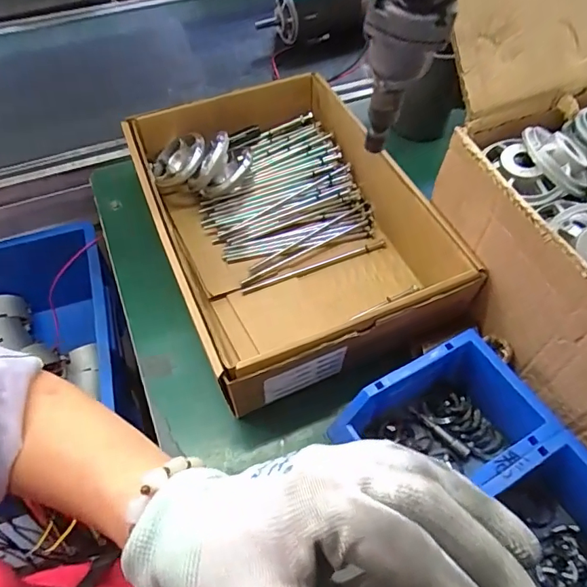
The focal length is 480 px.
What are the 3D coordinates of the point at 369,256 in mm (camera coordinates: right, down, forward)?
(89, -44, 565)

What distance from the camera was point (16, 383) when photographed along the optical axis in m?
0.272

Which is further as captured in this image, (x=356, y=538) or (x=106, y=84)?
(x=106, y=84)

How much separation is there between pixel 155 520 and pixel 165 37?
3.062 feet

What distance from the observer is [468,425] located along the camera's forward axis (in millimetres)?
452

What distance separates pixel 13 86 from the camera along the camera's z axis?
2.880 feet

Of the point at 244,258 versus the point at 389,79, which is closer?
the point at 389,79

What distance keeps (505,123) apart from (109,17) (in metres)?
0.886

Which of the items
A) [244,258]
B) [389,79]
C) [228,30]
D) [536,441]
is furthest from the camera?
[228,30]

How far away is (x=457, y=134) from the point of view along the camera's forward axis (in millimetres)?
431

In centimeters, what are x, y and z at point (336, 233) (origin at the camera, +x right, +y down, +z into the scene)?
(5.1, -7.3, 57.8)

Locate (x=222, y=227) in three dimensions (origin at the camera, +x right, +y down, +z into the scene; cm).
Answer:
(-8.6, -7.9, 57.4)

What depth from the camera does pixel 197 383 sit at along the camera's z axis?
48.8 cm

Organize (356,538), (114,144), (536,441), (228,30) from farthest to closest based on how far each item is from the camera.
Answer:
(228,30) → (114,144) → (536,441) → (356,538)

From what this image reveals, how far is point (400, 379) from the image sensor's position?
1.363 feet

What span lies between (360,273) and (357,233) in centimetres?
5.5

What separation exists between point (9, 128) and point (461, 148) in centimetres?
89.5

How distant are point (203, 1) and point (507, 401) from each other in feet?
3.290

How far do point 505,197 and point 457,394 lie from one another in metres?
0.194

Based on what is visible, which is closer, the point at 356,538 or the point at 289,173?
the point at 356,538

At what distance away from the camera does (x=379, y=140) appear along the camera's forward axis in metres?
0.330

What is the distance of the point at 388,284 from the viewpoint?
54.8 centimetres

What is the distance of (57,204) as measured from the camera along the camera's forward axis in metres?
0.699
